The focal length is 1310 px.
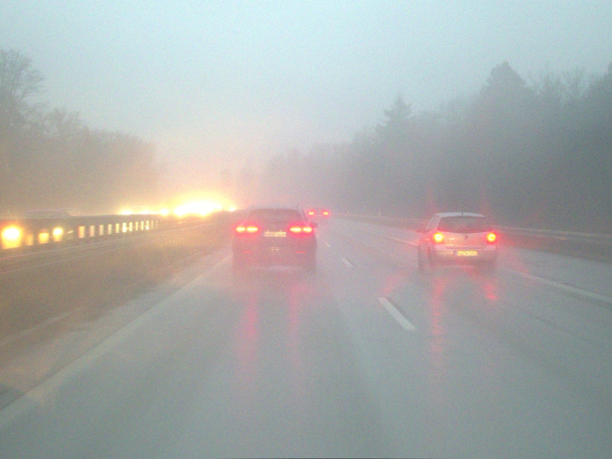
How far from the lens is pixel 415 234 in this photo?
29649 mm

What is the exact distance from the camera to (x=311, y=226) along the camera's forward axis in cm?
2754

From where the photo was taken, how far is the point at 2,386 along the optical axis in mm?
11346

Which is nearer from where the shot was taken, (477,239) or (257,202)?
(257,202)

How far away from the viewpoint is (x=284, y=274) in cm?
2744

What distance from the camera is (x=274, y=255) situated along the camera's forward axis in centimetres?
2748

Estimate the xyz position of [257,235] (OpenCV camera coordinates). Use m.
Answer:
(-1.01, 0.12, 27.48)

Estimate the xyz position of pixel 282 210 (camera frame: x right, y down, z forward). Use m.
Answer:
(-0.50, -0.39, 27.57)

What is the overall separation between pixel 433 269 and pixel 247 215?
477cm

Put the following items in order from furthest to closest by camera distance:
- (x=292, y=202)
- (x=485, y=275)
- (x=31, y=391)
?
(x=485, y=275)
(x=292, y=202)
(x=31, y=391)

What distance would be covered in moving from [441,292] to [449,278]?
0.35 meters

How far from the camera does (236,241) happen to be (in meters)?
27.4

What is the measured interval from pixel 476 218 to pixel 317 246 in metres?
4.25

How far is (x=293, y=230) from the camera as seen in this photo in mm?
27494

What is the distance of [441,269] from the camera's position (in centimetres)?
2961

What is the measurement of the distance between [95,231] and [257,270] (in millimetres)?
3450

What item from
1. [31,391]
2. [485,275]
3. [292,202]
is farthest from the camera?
[485,275]

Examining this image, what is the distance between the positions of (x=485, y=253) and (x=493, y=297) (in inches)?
39.3

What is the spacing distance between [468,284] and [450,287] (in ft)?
1.37

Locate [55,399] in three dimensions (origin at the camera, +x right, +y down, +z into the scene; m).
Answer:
(-2.02, 1.36, 10.60)

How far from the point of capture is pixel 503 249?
97.1 feet

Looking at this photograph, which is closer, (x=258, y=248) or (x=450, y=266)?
(x=258, y=248)
